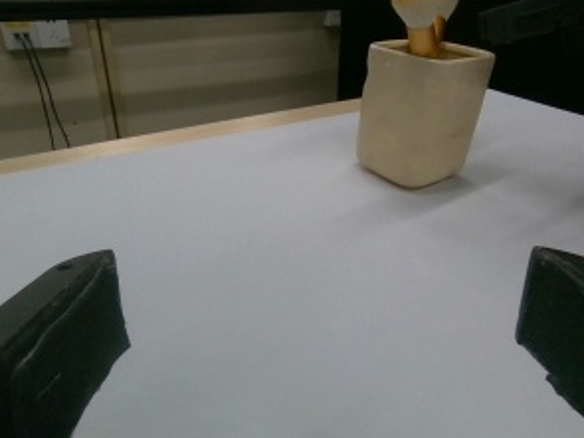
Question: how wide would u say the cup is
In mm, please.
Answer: 97 millimetres

